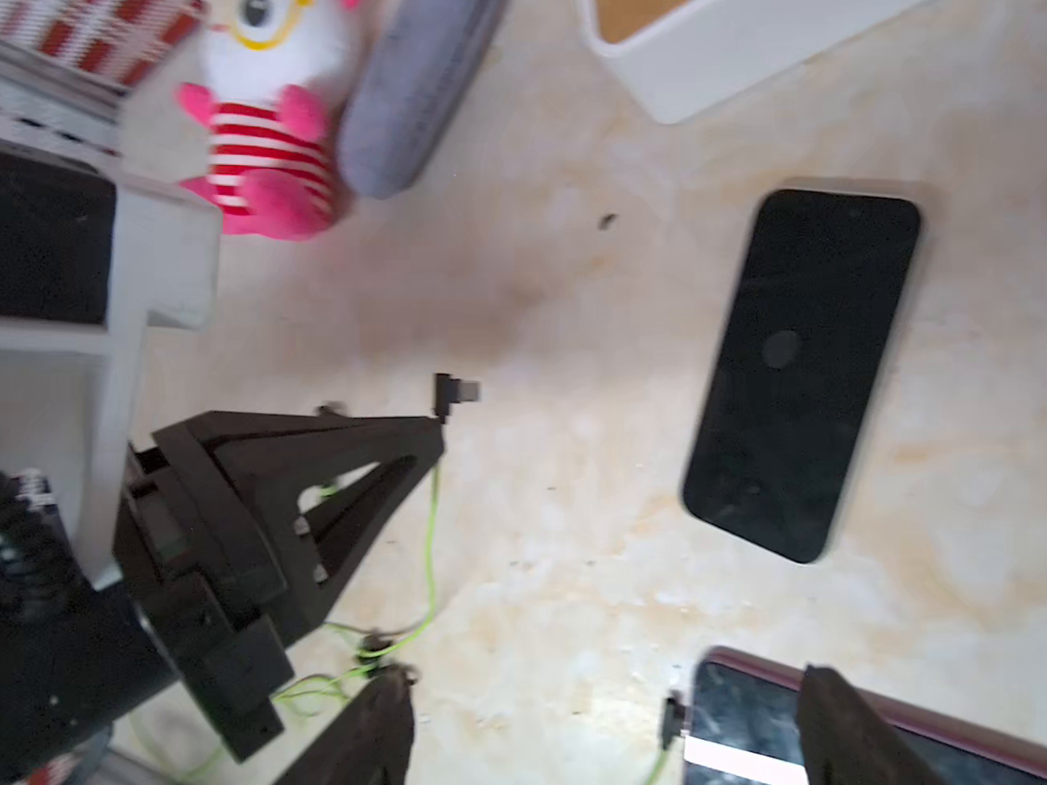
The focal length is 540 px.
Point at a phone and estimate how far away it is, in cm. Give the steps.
Location: (830, 254)
Endpoints: (721, 341), (872, 387)
Size in the image = √((872 − 721)² + (387 − 341)²) = 158 px
True size ≈ 6.8 cm
Depth = focal length × true size ÷ size in the image = 540 × 6.8 ÷ 158 = 23.2 cm
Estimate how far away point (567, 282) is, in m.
0.32
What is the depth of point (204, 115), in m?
0.41
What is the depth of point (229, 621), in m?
0.14
